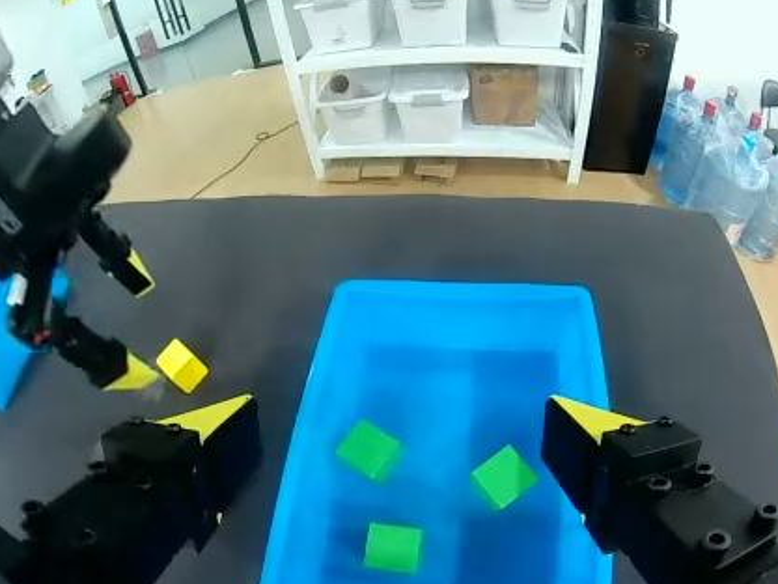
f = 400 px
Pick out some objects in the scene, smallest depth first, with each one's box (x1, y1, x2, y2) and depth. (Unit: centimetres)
green cube: [364, 522, 424, 573], 17.9 cm
green cube: [472, 444, 537, 509], 20.1 cm
green cube: [336, 420, 403, 483], 22.3 cm
yellow cube: [157, 338, 209, 394], 28.1 cm
large plastic water bottle: [696, 132, 769, 244], 94.7 cm
large plastic water bottle: [660, 101, 718, 207], 116.6 cm
large plastic water bottle: [649, 75, 702, 168], 119.4 cm
white plastic storage box: [388, 67, 470, 144], 137.9 cm
white plastic storage box: [317, 69, 390, 146], 141.0 cm
white metal shelf: [319, 106, 573, 160], 148.0 cm

